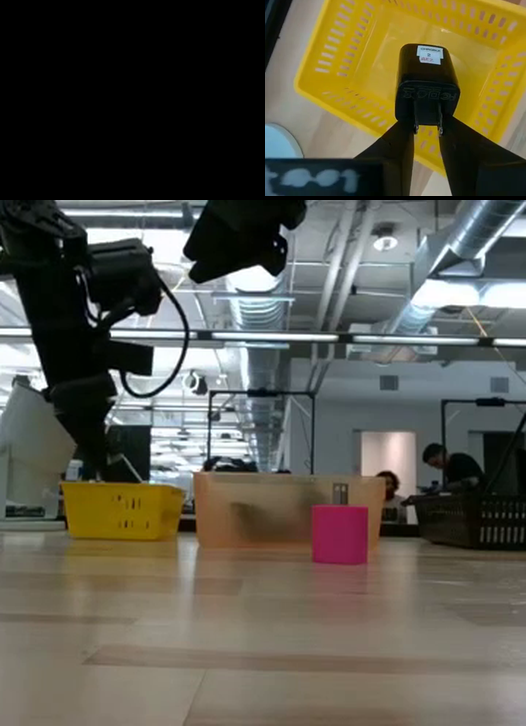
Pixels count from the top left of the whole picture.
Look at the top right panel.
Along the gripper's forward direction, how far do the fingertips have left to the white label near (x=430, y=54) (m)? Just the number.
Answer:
0.013
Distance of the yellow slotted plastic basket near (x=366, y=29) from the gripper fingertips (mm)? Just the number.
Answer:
121
